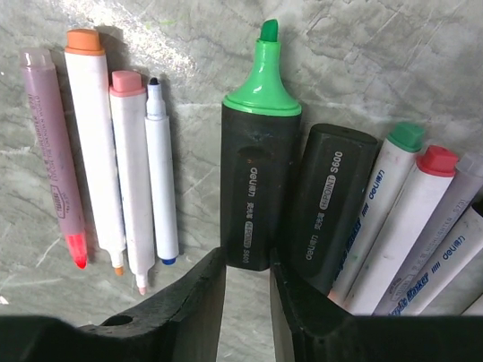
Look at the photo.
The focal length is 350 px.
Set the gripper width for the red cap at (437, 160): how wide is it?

about 0.012 m

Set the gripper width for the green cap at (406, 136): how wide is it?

about 0.011 m

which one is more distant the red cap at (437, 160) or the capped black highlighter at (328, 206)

the capped black highlighter

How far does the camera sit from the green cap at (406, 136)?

about 0.120 m

